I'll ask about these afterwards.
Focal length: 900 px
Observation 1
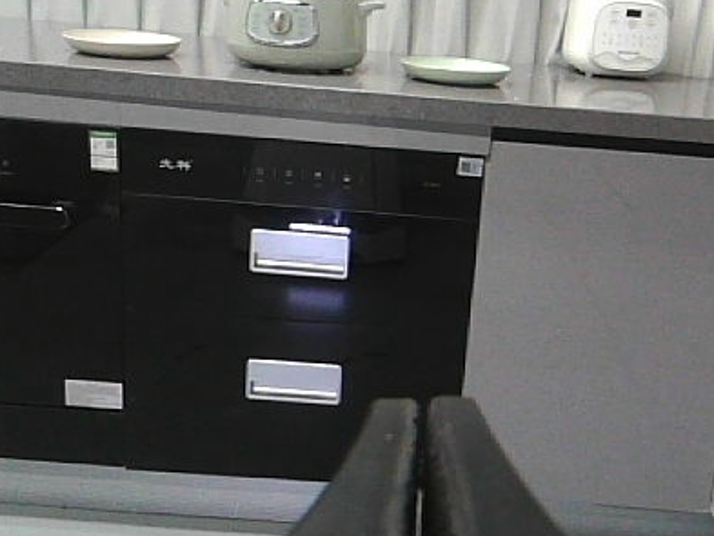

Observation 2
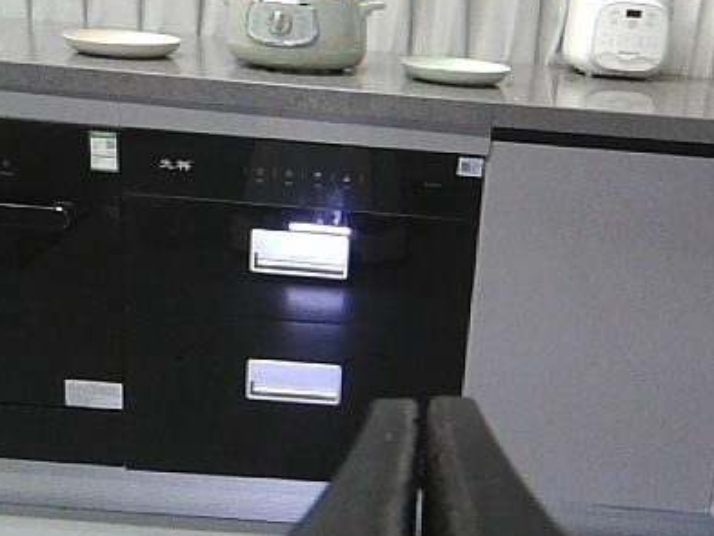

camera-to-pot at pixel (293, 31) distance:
161 cm.
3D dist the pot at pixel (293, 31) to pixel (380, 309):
52 cm.
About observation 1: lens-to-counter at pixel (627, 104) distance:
147 cm.
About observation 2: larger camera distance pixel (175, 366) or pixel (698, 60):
Pixel (698, 60).
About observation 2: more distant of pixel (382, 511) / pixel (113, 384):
Pixel (113, 384).
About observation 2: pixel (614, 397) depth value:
156 cm.
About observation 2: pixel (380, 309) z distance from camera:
154 cm.
